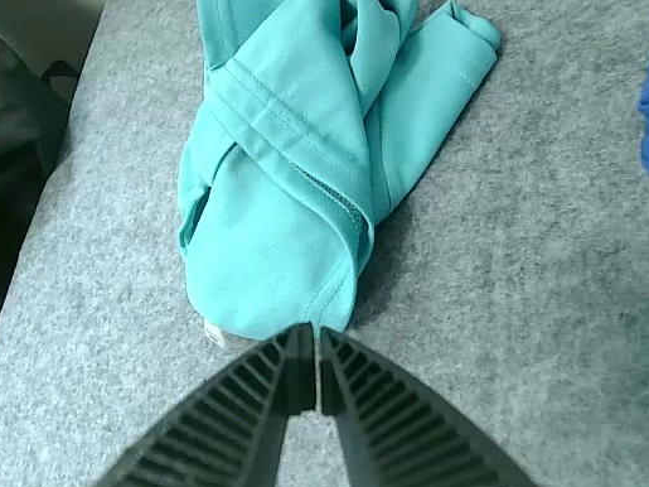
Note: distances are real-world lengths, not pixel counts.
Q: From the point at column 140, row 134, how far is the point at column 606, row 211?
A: Somewhere around 12.5in.
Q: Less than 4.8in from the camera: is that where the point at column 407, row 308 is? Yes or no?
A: No.
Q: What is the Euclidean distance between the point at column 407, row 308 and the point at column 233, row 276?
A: 3.1in
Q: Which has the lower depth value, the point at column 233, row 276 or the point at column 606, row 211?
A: Pretty sure it's the point at column 606, row 211.
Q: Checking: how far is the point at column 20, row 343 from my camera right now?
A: Close to 15.8in.
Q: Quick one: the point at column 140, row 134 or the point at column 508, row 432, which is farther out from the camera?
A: The point at column 140, row 134 is further away.
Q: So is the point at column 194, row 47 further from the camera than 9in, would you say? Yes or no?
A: Yes.
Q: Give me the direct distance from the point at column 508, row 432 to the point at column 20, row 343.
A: 13.4in
